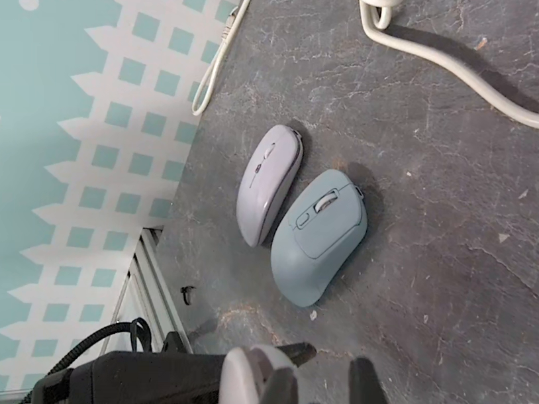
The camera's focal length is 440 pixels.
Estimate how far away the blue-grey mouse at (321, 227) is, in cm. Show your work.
Actual span: about 9.7 cm
Edge pixels: (278, 288), (353, 184)
Span in the image = sqrt((353 - 278)^2 + (288 - 184)^2) = 128 px
Distance = focal length * actual span / span in the image = 440 * 9.7 / 128 = 33.3 cm
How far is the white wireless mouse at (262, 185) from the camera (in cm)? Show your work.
Actual span: about 10.7 cm
Edge pixels: (241, 234), (289, 128)
Span in the image = sqrt((289 - 241)^2 + (234 - 128)^2) = 116 px
Distance = focal length * actual span / span in the image = 440 * 10.7 / 116 = 40.6 cm
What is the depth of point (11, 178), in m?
0.58
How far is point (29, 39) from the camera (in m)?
0.54
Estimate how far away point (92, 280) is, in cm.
67.8
